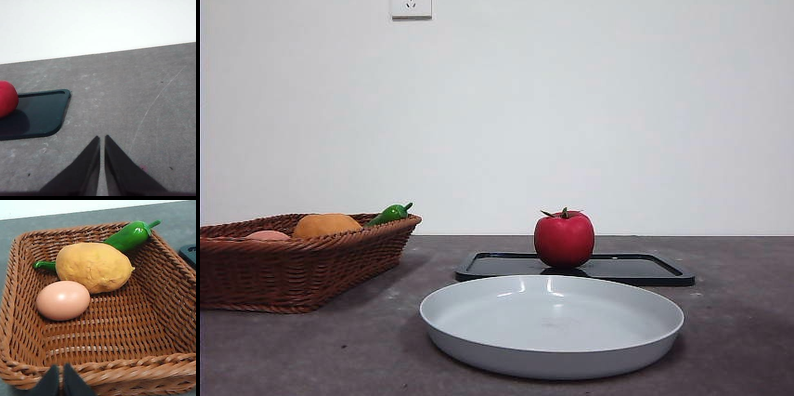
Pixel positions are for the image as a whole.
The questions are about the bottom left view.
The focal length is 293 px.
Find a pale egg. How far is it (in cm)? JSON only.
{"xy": [63, 300], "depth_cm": 30.9}
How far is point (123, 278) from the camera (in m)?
0.347
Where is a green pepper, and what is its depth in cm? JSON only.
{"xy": [127, 236], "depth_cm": 38.7}
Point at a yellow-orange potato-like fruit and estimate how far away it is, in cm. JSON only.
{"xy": [95, 266], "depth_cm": 33.6}
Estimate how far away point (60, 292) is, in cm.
31.2
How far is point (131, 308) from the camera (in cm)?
34.5
